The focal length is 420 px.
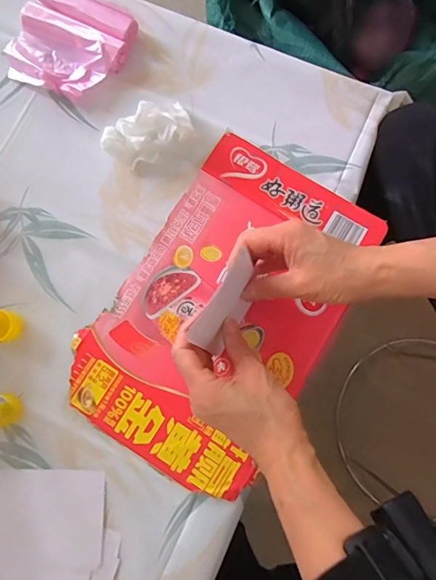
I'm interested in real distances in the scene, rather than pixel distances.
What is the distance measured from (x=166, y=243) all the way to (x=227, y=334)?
0.124 metres

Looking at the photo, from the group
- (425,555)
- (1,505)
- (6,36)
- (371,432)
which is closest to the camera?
(425,555)

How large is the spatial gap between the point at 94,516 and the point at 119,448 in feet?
0.206

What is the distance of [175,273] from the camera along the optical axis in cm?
42.3

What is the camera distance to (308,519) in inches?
10.98

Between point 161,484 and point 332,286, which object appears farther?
point 161,484

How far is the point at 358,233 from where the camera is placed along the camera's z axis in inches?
16.95

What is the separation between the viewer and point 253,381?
32.8 cm

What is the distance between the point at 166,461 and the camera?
403 millimetres

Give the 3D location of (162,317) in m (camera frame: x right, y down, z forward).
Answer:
(-0.055, 0.027, 0.418)

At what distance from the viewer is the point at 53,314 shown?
42.1cm

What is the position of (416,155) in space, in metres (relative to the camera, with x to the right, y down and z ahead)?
(0.192, -0.130, 0.398)

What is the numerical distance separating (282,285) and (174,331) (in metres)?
0.127

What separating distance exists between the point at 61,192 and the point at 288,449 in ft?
1.081

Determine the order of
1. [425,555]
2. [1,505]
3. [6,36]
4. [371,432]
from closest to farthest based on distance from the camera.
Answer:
1. [425,555]
2. [1,505]
3. [6,36]
4. [371,432]

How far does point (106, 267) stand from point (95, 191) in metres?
0.083

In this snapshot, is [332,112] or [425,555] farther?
[332,112]

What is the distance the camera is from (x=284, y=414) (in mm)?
315

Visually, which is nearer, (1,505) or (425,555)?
(425,555)

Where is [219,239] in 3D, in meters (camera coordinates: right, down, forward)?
(0.002, -0.053, 0.427)

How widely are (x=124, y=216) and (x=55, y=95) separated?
157 mm

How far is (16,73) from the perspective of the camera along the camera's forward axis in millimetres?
435

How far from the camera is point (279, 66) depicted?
1.459 ft
